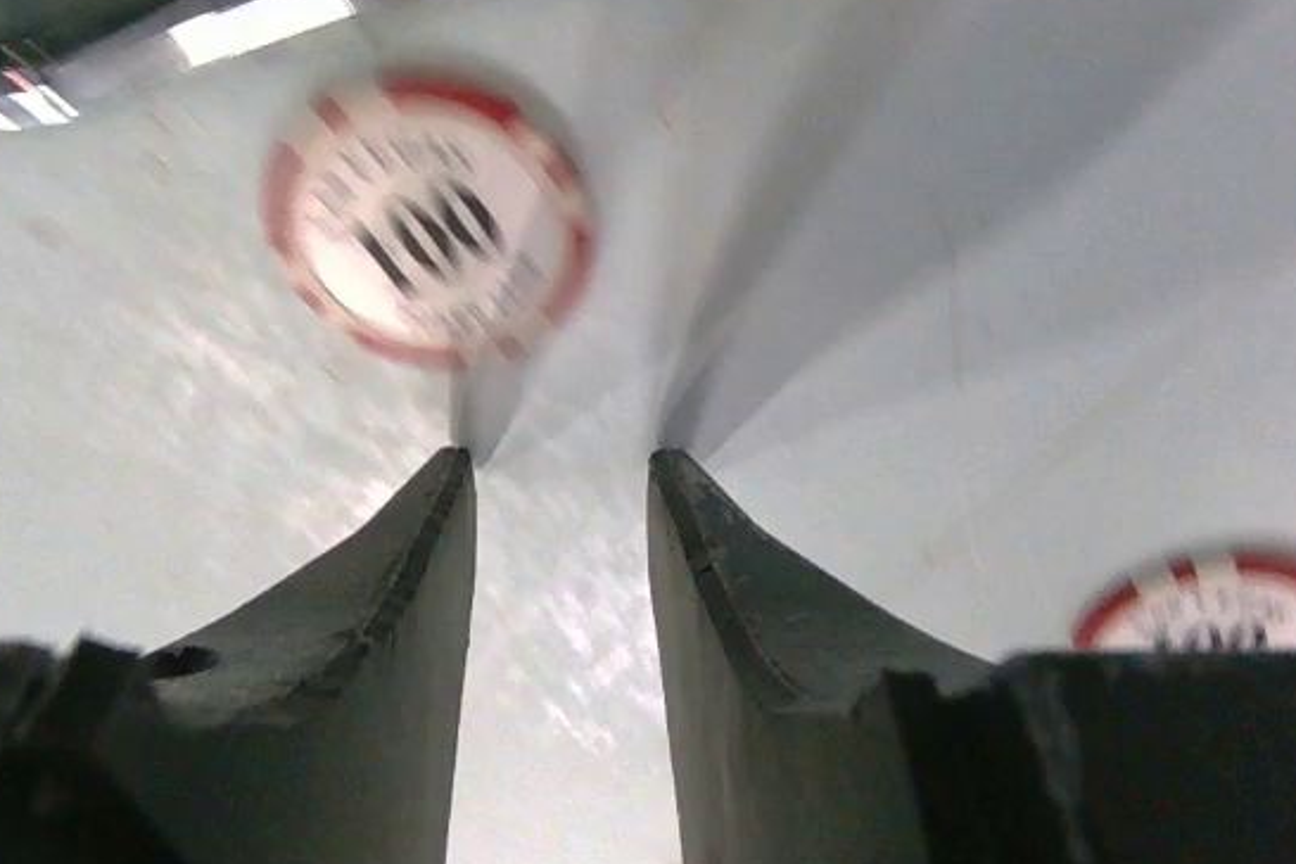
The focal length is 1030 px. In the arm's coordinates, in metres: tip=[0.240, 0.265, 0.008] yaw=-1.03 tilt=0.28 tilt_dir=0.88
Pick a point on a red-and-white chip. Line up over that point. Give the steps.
Red-and-white chip: at (430, 226)
Spot straight below the gripper: (558, 457)
Error right in the image ≈ -0.015 m
Error up in the image ≈ 0.038 m
Image right, in the arm's axes = (cos(yaw), sin(yaw)) = (cos(-1.03), sin(-1.03)) = (0.515, -0.857)
Image up, in the arm's axes = (-sin(yaw), cos(yaw)) = (0.857, 0.515)
Move = error right · image right + error up · image up = -0.015 · (0.515, -0.857) + 0.038 · (0.857, 0.515) = (0.025, 0.032) m
Goal = tip + move = (0.240, 0.265) + (0.025, 0.032) = (0.265, 0.297) m
Length of the move = √(0.025² + 0.032²) = 0.041 m
Lined up already (within 0.02 m)? 0.041 ≥ 0.02, so no
